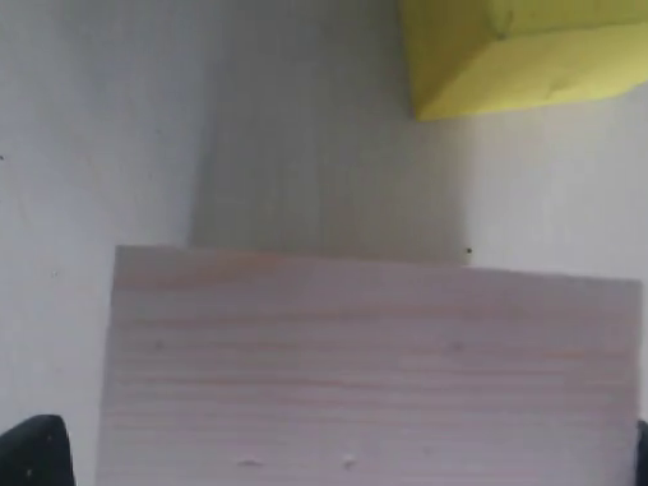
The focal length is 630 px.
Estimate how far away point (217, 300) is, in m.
0.10
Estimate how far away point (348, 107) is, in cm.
17.6
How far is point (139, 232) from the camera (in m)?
0.17
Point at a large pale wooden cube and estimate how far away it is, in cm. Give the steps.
Position in the image: (370, 384)
Endpoints: (101, 429), (634, 448)
Apparent span = √((634 − 101)² + (448 − 429)²) = 533 px
Physical span ≈ 8.2 cm
Distance = focal length × physical span ÷ apparent span = 630 × 8.2 ÷ 533 = 9.7 cm
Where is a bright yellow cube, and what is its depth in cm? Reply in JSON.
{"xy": [549, 52], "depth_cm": 13.0}
